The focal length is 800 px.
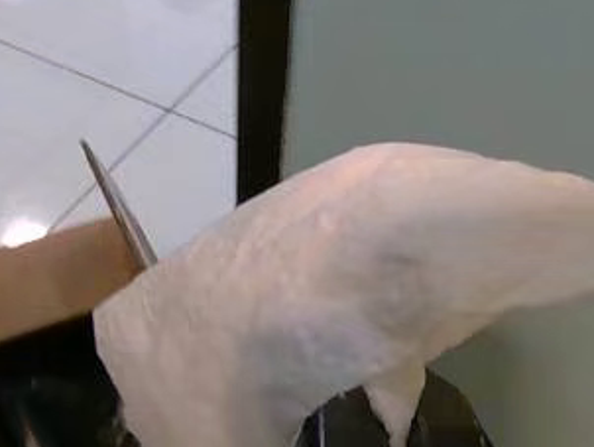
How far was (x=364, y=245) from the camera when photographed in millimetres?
94

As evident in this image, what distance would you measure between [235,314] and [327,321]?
2.0 centimetres

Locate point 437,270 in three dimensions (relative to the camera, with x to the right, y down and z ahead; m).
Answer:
(0.016, 0.005, 0.089)

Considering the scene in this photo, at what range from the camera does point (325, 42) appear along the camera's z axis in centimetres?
26.8

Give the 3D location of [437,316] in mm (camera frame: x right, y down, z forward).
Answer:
(16, 11, 90)

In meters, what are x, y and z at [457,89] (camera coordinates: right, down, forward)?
(0.051, -0.042, 0.254)

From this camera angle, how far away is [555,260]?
0.085m

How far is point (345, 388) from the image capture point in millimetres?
95

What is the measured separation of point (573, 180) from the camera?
0.288 ft

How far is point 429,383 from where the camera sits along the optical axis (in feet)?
0.306

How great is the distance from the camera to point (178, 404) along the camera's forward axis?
0.421 feet

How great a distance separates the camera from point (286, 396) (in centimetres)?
10.5

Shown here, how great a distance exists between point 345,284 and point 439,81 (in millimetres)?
172

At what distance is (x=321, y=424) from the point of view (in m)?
0.087

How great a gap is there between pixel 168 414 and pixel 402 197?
0.062 metres

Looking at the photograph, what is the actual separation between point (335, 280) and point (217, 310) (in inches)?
1.06
